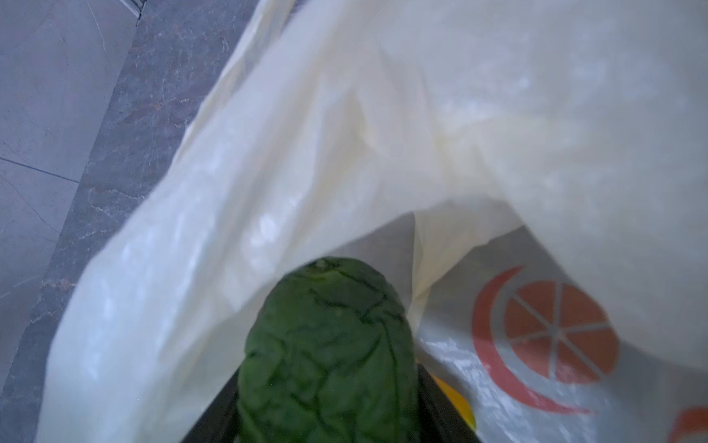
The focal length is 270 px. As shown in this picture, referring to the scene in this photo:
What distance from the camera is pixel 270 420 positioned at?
64 millimetres

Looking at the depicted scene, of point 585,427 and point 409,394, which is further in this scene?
point 585,427

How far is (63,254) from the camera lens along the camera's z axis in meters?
0.291

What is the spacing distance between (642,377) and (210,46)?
0.405 m

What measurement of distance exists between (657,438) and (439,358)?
9.0cm

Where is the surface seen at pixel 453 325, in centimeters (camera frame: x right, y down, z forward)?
(5.6, 5.6, 16.0)

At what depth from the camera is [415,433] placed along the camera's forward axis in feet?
0.234

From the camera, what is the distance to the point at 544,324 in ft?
0.488

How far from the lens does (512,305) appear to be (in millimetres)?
154

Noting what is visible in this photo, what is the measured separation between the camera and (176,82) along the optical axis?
0.948 ft

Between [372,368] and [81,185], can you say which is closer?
[372,368]

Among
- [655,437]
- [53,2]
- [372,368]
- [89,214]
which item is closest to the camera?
[372,368]

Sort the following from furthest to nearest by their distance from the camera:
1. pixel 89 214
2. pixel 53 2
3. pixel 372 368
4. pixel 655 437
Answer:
pixel 53 2 → pixel 89 214 → pixel 655 437 → pixel 372 368

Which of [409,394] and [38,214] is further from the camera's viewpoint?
[38,214]

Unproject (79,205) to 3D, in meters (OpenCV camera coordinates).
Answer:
(-0.328, -0.018, 0.300)

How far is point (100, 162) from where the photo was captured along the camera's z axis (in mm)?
305

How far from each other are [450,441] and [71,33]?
0.573 m

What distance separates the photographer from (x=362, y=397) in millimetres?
67

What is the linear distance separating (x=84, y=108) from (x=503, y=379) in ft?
1.864

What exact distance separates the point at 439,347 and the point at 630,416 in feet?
0.269

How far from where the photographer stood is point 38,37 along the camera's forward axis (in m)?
0.314

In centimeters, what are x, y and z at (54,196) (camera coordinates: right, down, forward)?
(-42.1, -3.3, 35.1)

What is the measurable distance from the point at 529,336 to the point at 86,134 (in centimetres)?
56.6
